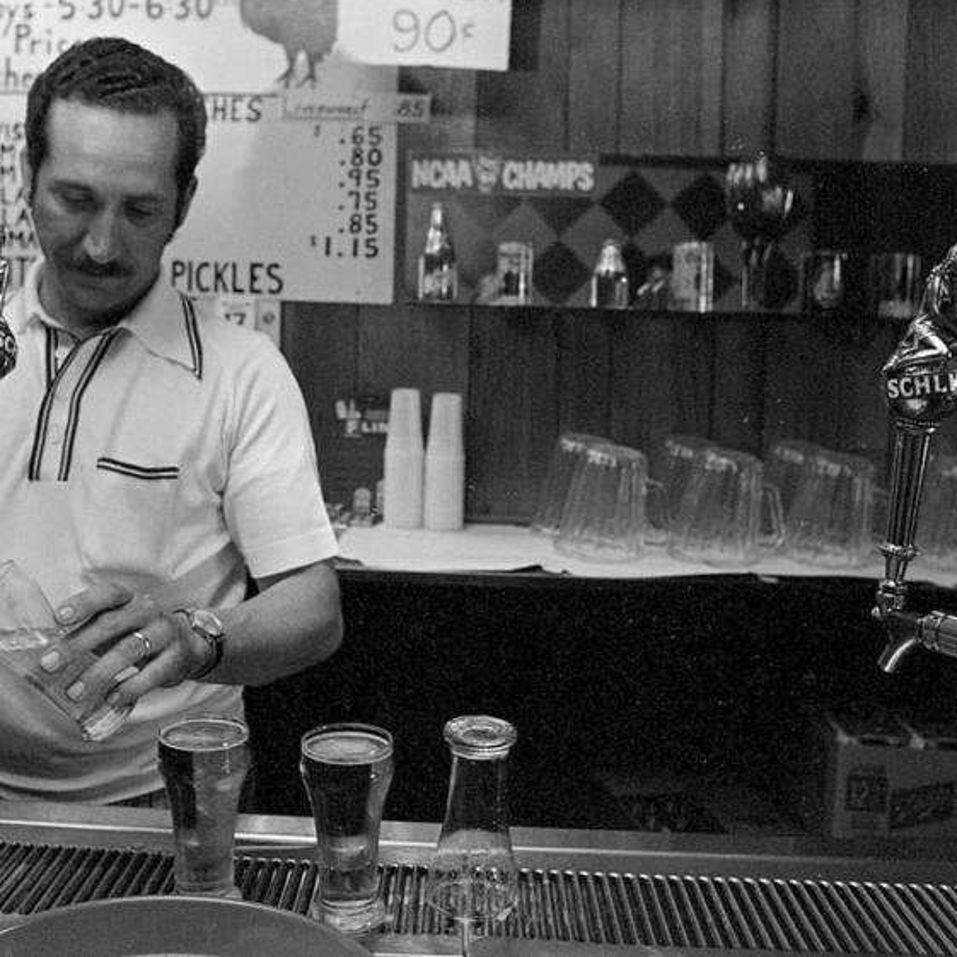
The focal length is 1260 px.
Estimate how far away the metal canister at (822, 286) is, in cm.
299.2
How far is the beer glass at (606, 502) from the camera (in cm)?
287.3
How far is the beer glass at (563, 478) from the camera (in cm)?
305.7
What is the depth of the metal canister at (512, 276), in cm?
302.9
